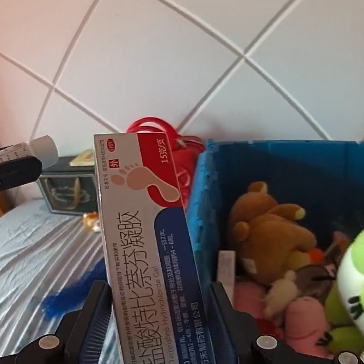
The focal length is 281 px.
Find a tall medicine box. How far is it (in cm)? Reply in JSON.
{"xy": [153, 264], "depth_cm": 11.4}
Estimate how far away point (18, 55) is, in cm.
75.5
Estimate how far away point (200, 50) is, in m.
0.641
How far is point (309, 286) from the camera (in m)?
0.321
